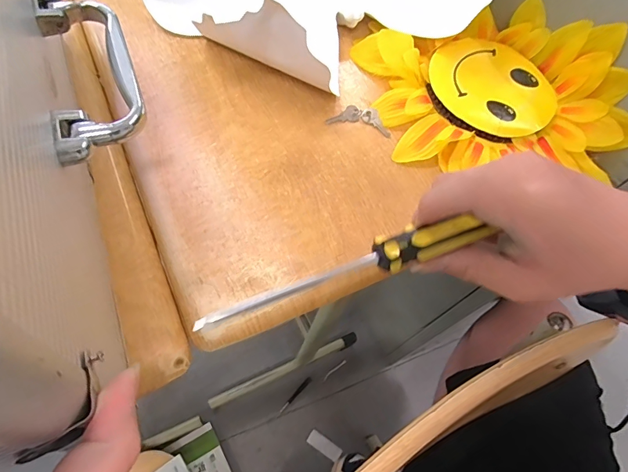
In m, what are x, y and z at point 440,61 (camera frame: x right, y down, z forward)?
(0.121, -0.167, 0.379)

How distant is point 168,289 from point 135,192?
89 millimetres

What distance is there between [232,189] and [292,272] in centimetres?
8.5

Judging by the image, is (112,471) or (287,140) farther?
(287,140)

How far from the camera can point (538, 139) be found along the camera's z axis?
0.360 metres

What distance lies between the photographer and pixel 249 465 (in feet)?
2.697

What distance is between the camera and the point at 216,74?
1.215 ft

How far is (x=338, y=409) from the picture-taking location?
0.908 meters

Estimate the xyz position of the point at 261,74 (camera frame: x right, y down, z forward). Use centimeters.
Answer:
(-5.0, -15.4, 37.8)

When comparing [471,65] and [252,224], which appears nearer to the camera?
[252,224]

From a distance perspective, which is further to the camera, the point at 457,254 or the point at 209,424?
the point at 209,424

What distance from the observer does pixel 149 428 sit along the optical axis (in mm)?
792

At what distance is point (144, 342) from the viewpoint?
25.4 centimetres

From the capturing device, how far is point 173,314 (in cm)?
27.1

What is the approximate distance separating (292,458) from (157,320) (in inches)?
28.53

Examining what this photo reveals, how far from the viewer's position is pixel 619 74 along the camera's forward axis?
1.124 feet

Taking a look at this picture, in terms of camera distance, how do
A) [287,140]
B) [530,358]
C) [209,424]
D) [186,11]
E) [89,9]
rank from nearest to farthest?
1. [89,9]
2. [530,358]
3. [287,140]
4. [186,11]
5. [209,424]

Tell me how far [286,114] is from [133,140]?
0.132 meters

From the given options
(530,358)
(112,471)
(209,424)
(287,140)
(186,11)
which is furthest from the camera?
(209,424)

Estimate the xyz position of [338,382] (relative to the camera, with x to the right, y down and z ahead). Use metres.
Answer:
(0.058, 0.347, 0.936)

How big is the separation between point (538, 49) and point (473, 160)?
0.150 metres

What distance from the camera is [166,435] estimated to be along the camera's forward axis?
0.796m

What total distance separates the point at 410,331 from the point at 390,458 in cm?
74.8
